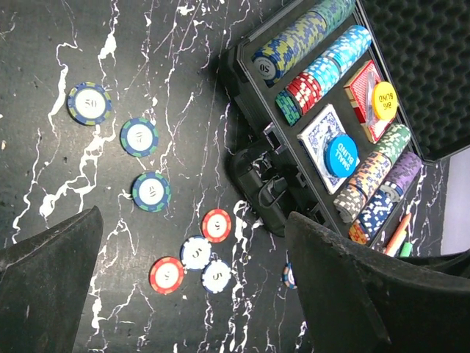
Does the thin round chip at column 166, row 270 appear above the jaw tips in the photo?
No.
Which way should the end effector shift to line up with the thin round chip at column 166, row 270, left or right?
Going by the photo, left.
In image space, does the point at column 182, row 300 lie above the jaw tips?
No.
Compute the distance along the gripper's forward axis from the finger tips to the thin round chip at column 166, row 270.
Roughly 2.5 inches.
